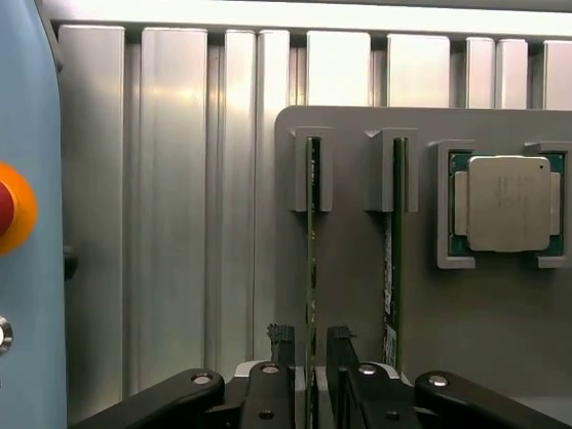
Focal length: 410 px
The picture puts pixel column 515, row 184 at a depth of 17.8 centimeters.
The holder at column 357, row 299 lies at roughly 19.1 centimeters from the camera.
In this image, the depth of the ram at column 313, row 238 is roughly 17.9 centimeters.
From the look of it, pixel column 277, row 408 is 8.8 centimeters from the camera.
